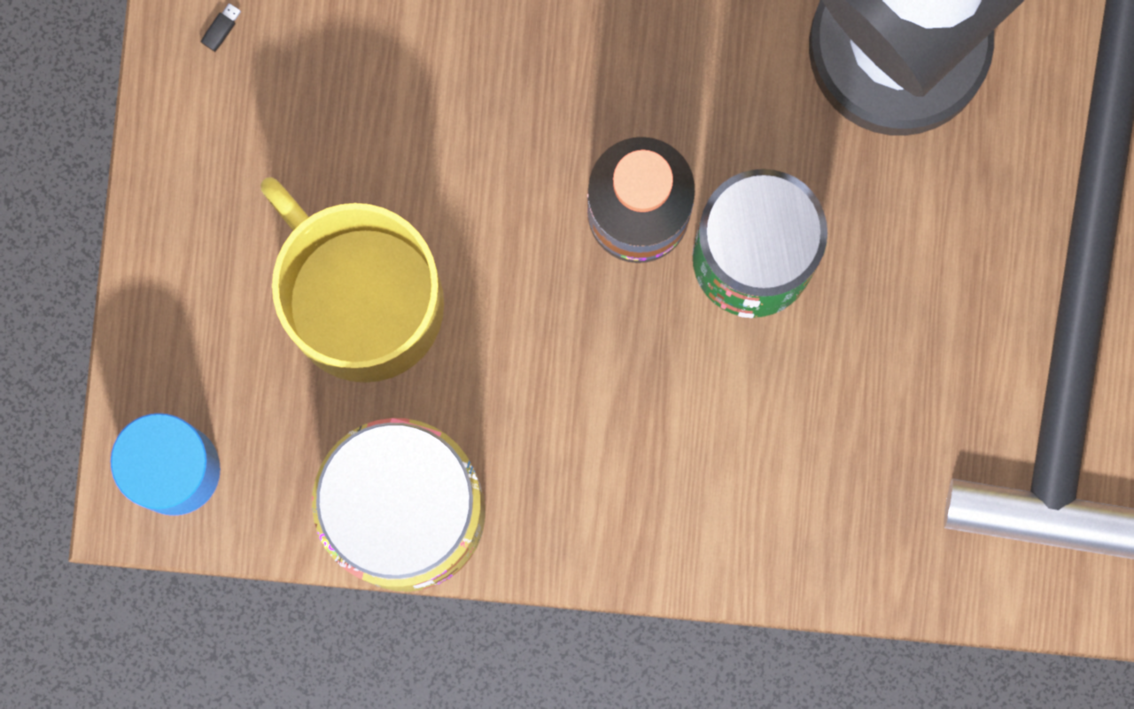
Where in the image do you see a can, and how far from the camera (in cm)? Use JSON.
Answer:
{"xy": [758, 243], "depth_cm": 191.7}

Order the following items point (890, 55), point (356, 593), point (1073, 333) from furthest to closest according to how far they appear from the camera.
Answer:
point (356, 593)
point (1073, 333)
point (890, 55)

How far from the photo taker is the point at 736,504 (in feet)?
6.654

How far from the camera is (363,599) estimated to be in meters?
2.930

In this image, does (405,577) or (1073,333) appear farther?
(1073,333)

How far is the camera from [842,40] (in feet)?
6.609

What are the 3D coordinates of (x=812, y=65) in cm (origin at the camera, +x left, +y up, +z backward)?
(-13.4, 15.7, -203.3)

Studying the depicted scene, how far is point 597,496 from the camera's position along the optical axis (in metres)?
2.029

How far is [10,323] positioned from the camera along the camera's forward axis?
9.676 feet

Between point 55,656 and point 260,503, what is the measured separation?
0.941 m

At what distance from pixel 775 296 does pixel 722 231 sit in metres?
0.044

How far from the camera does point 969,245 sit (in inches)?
80.31

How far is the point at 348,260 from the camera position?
6.679 feet

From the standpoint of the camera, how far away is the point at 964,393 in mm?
2033

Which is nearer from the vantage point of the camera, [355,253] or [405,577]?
[405,577]

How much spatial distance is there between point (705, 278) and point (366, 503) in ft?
0.744

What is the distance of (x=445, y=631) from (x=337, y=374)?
945 mm

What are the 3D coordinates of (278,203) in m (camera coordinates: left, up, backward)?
(0.151, 0.079, -1.959)

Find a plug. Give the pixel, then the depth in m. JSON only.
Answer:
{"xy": [221, 27], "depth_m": 2.044}
